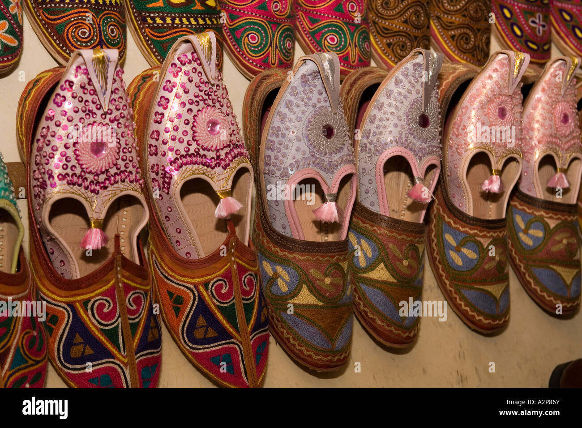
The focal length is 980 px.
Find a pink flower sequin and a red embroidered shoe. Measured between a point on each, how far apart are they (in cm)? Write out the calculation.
Pink flower sequin: at (211, 129), depth ≈ 76.0 cm
Red embroidered shoe: at (201, 215), depth ≈ 80.3 cm
Offset across the image ≈ 6.8 cm
Depth offset = 80.3 - 76.0 = 4.3 cm
Distance = √(offset across the image² + depth offset²) = √(6.8² + 4.3²) = 8.0 cm
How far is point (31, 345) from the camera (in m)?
0.71
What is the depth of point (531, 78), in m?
0.92
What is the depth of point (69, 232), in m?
0.76
